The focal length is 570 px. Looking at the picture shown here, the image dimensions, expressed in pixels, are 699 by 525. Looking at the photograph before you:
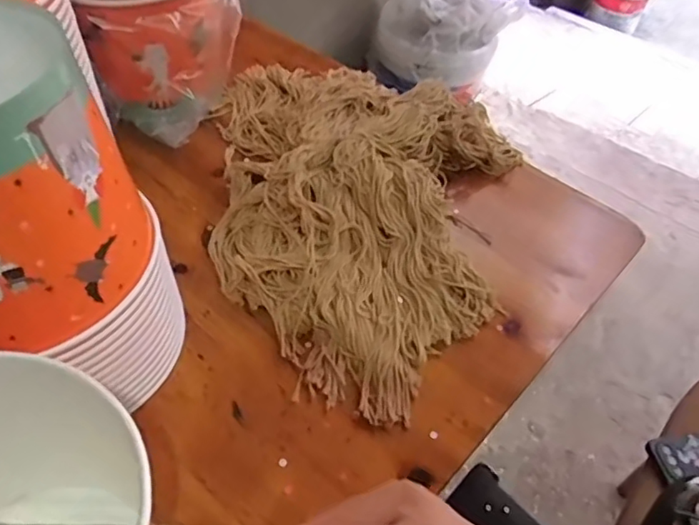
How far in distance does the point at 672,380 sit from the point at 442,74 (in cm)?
86.4

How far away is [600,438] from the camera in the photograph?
1131 mm

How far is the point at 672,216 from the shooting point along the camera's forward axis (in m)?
1.52

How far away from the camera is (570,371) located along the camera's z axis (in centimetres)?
122.6

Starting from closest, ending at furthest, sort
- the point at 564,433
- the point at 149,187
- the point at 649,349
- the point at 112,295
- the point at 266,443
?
the point at 112,295 < the point at 266,443 < the point at 149,187 < the point at 564,433 < the point at 649,349

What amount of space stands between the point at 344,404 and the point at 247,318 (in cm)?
10.4

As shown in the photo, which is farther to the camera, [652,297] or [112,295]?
[652,297]

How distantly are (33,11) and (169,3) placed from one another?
25.8 cm

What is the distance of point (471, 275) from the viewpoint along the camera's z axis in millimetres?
453

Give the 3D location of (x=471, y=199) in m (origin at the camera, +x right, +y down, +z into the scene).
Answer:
(0.118, -0.061, 0.554)

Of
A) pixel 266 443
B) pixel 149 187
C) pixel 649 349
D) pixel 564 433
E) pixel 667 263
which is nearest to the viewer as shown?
pixel 266 443

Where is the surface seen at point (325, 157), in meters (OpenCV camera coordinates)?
(-0.022, -0.096, 0.527)

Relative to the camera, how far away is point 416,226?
473mm

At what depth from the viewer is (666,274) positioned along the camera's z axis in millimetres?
1391

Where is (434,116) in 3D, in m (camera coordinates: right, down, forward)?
(0.084, -0.143, 0.563)

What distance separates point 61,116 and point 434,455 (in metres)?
0.30

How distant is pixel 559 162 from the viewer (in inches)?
66.20

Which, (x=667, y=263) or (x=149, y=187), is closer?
(x=149, y=187)

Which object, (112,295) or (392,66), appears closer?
(112,295)

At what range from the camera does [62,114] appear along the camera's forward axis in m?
0.27

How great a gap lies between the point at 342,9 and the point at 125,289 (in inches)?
58.10

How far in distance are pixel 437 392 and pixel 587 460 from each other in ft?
2.79

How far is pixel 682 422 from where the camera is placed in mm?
720
